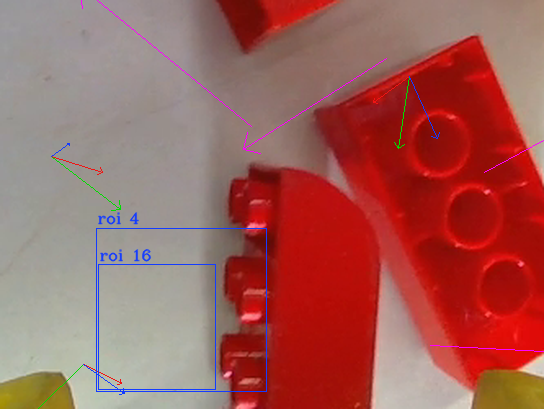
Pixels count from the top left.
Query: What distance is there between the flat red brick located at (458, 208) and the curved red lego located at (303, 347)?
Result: It's about 0.042 meters.
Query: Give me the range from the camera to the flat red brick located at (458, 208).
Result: 0.127 meters, roughly.
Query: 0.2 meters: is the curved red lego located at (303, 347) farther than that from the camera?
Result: no
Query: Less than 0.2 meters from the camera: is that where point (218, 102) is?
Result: yes
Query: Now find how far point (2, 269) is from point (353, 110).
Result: approx 0.077 meters
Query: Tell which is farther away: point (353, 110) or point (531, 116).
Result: Farther: point (531, 116)
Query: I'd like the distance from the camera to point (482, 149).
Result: It's 0.127 meters away.
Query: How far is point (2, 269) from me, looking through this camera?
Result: Its depth is about 0.129 meters.
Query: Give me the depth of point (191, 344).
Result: The camera is 0.139 meters from point (191, 344).
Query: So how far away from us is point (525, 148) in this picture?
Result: 0.126 meters, roughly.
